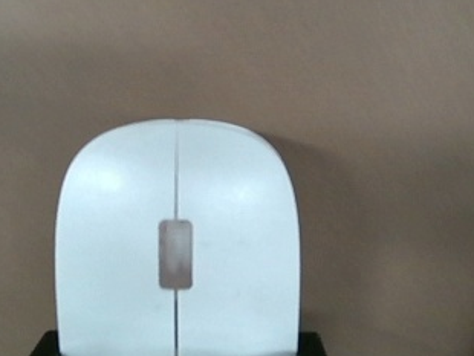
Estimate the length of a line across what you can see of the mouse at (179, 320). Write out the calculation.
True size ≈ 5.4 cm
Edges: (57, 320), (297, 320)
Apparent size = 297 - 57 = 240 px
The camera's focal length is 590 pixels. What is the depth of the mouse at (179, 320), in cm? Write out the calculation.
Depth = focal length · true size / apparent size = 590 · 5.4 / 240 = 13.3 cm
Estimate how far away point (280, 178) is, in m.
0.130
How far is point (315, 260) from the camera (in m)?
0.162
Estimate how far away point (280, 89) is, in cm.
15.5
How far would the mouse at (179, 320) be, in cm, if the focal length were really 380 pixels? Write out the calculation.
Depth = focal length · true size / apparent size = 380 · 5.4 / 240 = 8.6 cm
